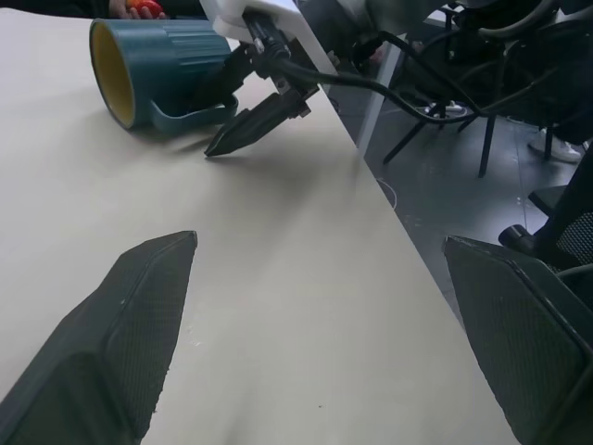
Operator: Find the distance between the point at (211, 113) and the camera. Use mm.
Robot: 303 millimetres.
Operator: Can you tell if the point at (322, 168) is more than 500 millimetres away from the camera? (yes/no)
Robot: No.
Operator: depth of the point at (162, 154)
Use mm.
Robot: 272 millimetres.
